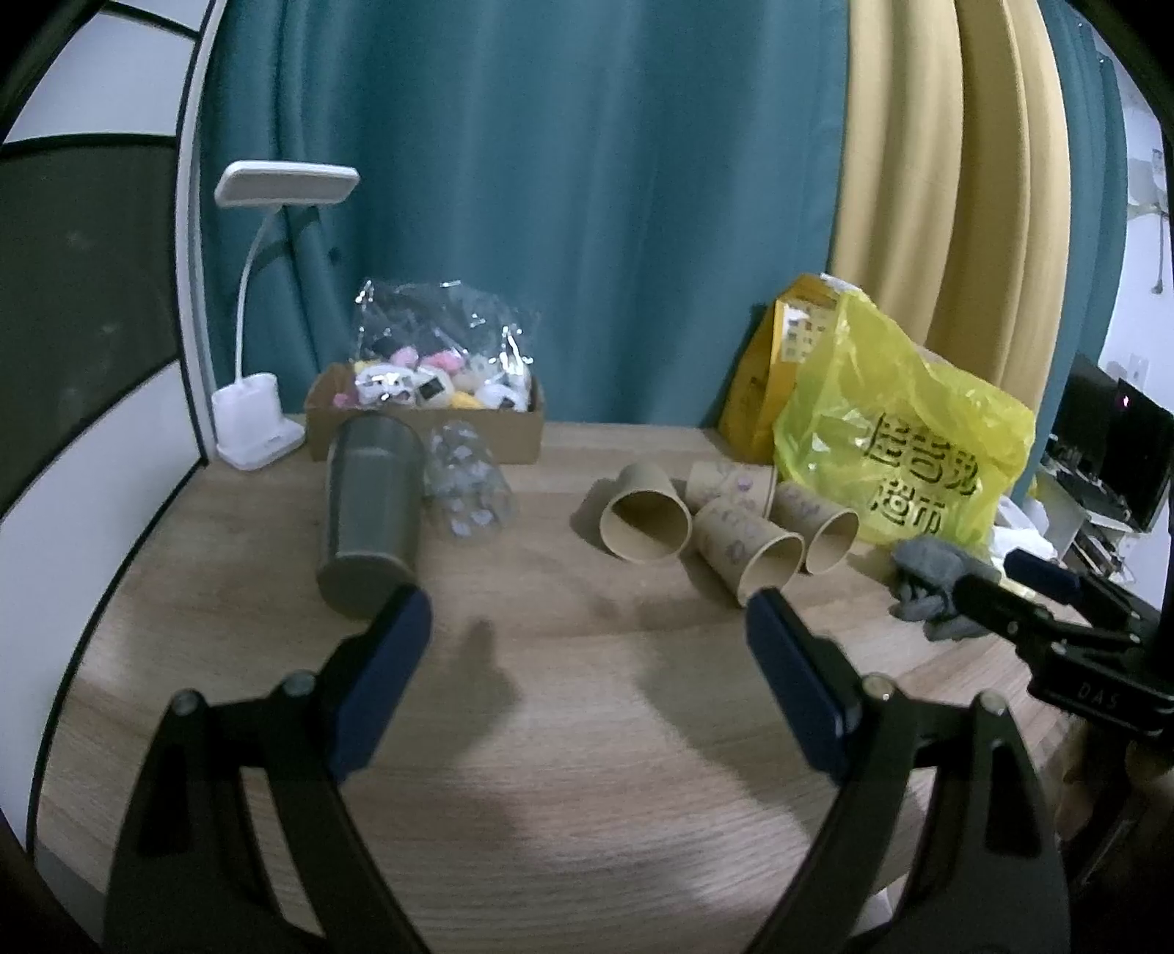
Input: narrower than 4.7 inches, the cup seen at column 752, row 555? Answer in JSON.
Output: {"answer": true}
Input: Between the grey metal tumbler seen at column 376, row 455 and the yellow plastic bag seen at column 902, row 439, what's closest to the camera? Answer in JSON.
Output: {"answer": "grey metal tumbler"}
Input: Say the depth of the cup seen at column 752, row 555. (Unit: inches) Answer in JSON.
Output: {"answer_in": 12.6}
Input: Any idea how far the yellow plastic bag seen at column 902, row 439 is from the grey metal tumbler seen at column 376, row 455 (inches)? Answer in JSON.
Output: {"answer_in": 21.4}
